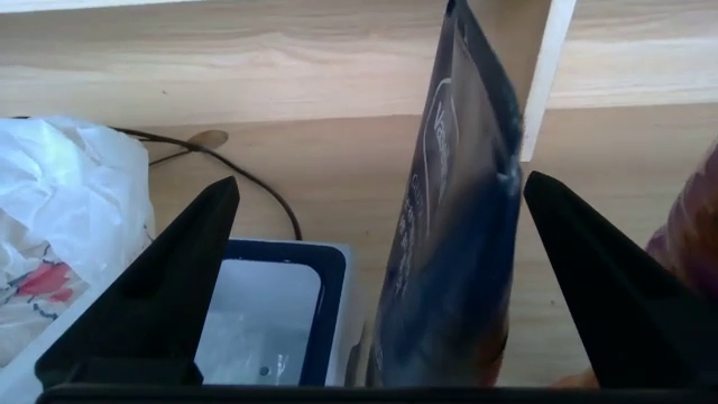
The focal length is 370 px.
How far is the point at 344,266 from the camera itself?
18.8 centimetres

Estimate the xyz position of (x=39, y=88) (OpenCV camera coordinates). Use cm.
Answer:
(-36.4, -13.0, 41.7)

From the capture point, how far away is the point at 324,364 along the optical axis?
0.511ft

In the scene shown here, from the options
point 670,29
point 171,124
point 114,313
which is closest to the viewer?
point 114,313

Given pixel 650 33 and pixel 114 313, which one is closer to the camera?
pixel 114 313

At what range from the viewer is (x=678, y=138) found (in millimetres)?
367

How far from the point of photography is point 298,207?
32.6 centimetres

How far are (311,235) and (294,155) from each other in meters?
0.119

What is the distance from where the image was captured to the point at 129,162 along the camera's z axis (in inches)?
10.39

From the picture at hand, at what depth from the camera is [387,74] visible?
0.403 meters

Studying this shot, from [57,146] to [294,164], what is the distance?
0.632ft

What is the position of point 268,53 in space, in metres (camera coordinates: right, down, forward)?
(-0.095, -0.158, 0.390)

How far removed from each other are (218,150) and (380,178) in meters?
0.187

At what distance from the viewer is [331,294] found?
0.178 metres

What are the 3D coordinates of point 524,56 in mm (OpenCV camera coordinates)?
(140, -122, 307)

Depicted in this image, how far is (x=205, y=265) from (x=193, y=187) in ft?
0.961

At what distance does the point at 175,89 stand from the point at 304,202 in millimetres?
224

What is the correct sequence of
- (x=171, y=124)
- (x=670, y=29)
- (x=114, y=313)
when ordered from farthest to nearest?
(x=171, y=124) > (x=670, y=29) > (x=114, y=313)

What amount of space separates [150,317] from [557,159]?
370 mm

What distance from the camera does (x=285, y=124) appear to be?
0.434 metres

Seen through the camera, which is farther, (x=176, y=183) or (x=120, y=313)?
(x=176, y=183)

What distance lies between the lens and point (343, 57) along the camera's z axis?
392 mm
